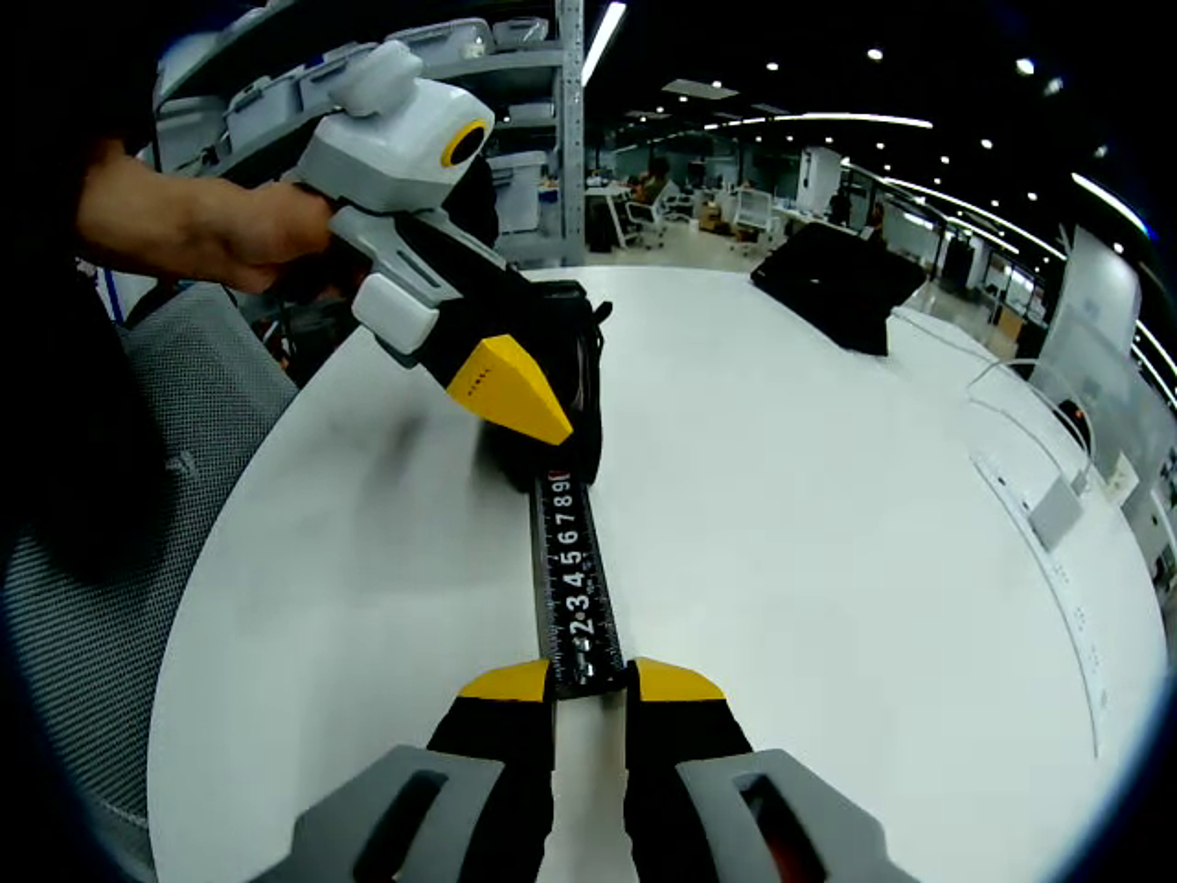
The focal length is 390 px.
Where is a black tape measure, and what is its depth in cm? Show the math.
Position in the image: (574, 611)
Edges: (538, 590), (603, 576)
Size in pixels = √((603 − 538)² + (590 − 576)²) = 66 px
Real size ≈ 2.3 cm
Depth = focal length × real size / size in pixels = 390 × 2.3 / 66 = 13.6 cm
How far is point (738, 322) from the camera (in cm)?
36.4
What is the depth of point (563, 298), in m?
0.16
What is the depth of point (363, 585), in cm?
14.9
